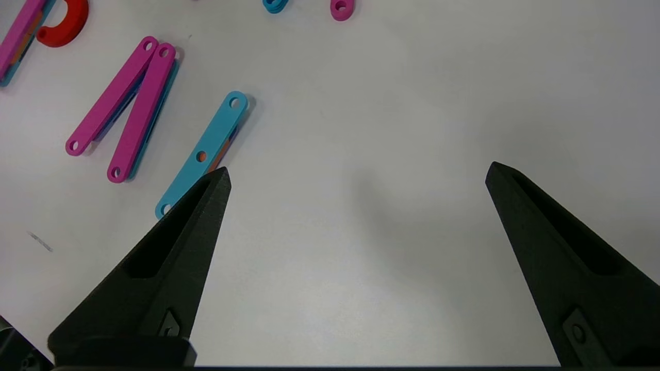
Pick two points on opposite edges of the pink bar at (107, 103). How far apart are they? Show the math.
Real size ≈ 12.8 cm
Endpoints: (70, 154), (155, 39)
Apparent size = √((155 - 70)² + (154 - 39)²) = 143 px
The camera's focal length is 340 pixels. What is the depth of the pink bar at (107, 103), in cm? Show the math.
Depth = focal length · real size / apparent size = 340 · 12.8 / 143 = 30.4 cm
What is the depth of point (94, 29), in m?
0.334
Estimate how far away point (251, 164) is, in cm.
26.5
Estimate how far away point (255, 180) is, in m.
0.261
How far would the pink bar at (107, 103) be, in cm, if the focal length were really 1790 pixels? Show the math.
Depth = focal length · real size / apparent size = 1790 · 12.8 / 143 = 160.2 cm
